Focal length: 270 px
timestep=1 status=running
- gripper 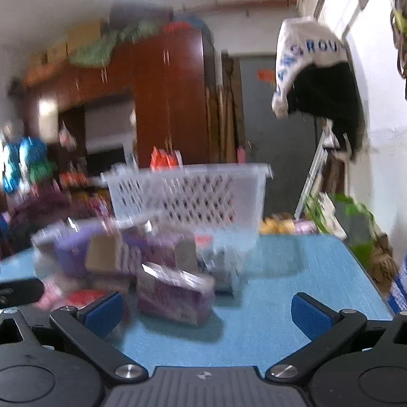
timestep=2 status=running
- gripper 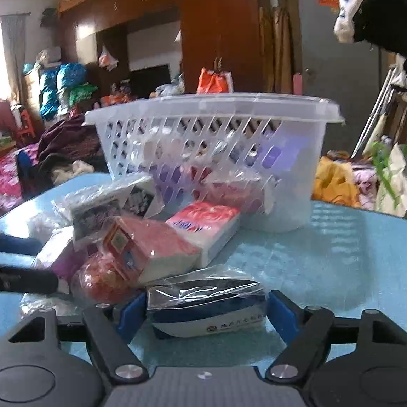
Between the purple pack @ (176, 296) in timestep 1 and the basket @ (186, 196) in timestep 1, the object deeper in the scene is the basket.
